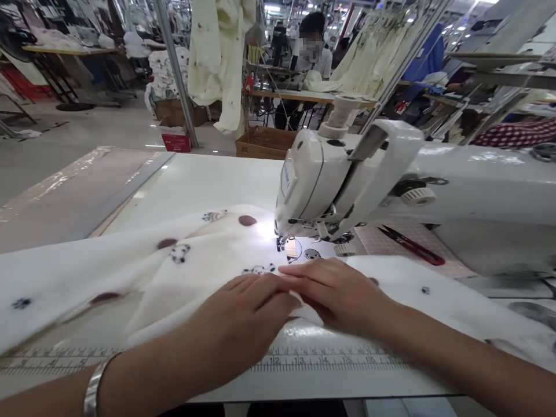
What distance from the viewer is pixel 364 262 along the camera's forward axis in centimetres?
29.2

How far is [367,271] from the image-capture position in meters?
0.28

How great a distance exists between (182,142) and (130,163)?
5.124ft

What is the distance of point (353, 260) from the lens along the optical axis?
0.29 m

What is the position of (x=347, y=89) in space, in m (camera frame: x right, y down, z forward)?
(0.602, -1.381, 1.665)

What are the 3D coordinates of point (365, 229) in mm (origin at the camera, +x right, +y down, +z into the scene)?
(153, 50, 334)

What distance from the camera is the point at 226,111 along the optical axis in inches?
31.60

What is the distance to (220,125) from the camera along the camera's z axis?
83.2 centimetres

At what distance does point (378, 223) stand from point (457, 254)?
0.12 m

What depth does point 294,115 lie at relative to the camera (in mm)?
1523

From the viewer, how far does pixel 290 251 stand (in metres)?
0.29

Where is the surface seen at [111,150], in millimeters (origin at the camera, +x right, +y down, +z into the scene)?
(-423, -192, 429)

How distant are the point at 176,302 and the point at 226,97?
96.6 centimetres

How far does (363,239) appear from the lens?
32.3 cm

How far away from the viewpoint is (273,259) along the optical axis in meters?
0.27
